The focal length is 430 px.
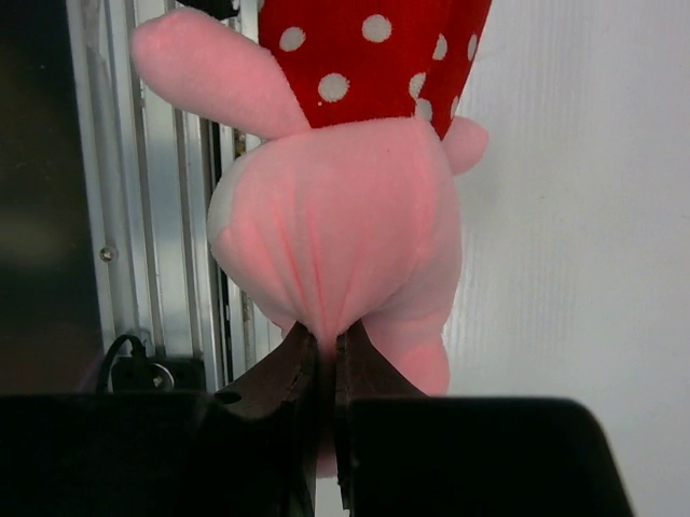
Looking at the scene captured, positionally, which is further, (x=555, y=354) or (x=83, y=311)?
(x=83, y=311)

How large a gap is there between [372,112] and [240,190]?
0.04m

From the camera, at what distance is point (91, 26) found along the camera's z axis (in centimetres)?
29.1

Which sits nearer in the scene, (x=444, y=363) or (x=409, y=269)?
(x=409, y=269)

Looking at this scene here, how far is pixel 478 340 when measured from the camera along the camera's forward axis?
0.993 feet

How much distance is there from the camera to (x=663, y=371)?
296 mm

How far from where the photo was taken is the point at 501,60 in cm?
27.2

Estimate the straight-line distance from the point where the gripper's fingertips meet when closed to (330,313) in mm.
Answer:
31

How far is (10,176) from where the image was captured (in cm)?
31.4

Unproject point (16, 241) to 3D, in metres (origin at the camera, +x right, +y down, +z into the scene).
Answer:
(-0.253, -0.015, 0.322)

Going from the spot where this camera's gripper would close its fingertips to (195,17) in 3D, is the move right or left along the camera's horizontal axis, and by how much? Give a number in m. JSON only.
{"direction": "left", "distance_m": 0.038}

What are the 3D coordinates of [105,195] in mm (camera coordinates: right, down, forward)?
(-178, -49, 310)

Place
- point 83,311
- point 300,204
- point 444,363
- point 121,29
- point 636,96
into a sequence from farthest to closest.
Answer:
point 83,311, point 121,29, point 636,96, point 444,363, point 300,204

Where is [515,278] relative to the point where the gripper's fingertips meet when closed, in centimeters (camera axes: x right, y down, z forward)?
(12.2, -0.8, 14.4)

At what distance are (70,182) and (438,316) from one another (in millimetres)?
292

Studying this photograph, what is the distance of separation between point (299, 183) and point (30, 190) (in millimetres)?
298

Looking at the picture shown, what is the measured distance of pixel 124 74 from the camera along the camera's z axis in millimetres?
295

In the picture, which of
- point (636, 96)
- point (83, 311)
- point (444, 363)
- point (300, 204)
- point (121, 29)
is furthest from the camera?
point (83, 311)

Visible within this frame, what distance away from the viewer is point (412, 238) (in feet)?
0.41

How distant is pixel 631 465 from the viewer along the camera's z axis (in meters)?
0.31

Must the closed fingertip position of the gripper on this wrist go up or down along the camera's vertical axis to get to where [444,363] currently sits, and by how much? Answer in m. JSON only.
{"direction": "down", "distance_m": 0.022}

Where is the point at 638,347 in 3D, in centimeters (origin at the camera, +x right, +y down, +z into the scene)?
(20.4, 6.0, 29.5)

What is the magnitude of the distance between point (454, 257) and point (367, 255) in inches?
1.60

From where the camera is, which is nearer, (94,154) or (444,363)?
(444,363)

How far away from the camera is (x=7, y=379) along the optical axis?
341mm

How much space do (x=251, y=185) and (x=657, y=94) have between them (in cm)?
28.1

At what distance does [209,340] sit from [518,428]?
0.32m
